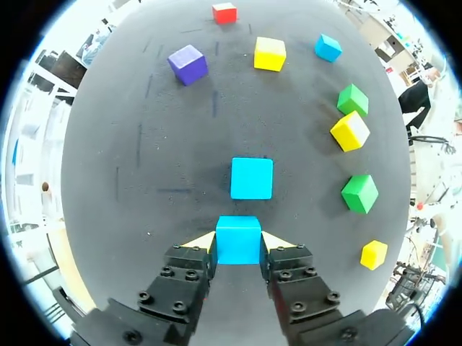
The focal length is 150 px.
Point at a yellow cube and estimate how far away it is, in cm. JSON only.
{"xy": [270, 50], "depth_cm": 11.4}
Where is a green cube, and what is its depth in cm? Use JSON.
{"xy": [359, 194], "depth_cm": 11.4}
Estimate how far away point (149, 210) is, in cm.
13.5
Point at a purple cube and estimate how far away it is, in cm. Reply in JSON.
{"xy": [188, 63], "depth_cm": 11.1}
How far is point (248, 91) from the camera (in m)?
0.142
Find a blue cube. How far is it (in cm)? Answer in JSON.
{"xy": [250, 173], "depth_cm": 11.0}
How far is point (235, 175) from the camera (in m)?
0.110
